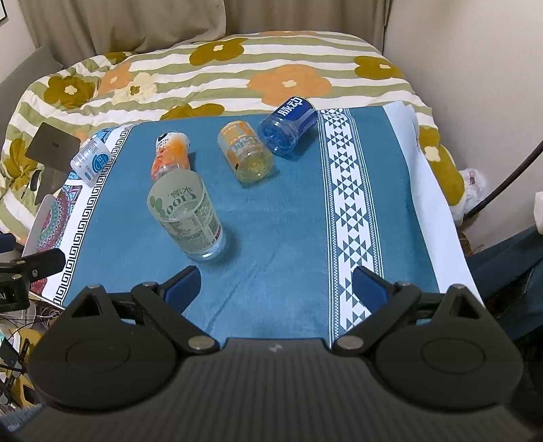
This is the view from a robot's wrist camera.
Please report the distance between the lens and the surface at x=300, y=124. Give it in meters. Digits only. 0.361
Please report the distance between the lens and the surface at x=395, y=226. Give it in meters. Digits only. 0.315
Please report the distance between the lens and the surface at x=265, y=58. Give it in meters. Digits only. 0.888
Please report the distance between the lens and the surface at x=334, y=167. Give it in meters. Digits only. 0.373
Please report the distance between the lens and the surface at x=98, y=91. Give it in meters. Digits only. 0.959
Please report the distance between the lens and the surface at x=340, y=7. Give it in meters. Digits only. 1.023
